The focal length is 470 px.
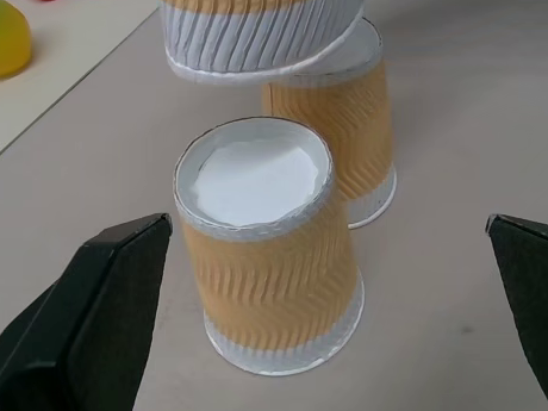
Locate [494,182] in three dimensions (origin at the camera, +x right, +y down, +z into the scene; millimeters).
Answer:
(115, -12, 240)

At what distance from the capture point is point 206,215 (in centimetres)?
14.8

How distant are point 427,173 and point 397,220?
36 millimetres

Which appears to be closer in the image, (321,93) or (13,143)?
(321,93)

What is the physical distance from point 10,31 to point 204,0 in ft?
1.065

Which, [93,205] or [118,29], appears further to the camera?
[118,29]

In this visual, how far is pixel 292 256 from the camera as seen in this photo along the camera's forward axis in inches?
5.80

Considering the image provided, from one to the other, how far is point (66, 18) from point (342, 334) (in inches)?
15.92

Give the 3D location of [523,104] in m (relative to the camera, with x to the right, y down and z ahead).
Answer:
(0.149, -0.060, 0.272)

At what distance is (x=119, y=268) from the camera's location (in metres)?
0.075

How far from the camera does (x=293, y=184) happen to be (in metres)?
0.149

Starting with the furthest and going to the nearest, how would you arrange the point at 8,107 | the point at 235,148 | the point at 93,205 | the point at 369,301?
the point at 8,107, the point at 93,205, the point at 369,301, the point at 235,148

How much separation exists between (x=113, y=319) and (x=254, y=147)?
0.326 ft

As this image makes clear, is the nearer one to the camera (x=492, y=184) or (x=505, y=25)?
(x=492, y=184)

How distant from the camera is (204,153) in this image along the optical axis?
0.533 feet

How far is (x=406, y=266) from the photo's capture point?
8.60 inches

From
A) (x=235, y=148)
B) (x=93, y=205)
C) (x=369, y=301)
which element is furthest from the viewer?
(x=93, y=205)

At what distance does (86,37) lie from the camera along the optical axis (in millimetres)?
411

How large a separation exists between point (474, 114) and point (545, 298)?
217 millimetres

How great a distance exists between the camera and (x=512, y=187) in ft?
0.775

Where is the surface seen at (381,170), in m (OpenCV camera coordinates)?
(0.052, -0.017, 0.224)

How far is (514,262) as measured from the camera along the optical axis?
92mm
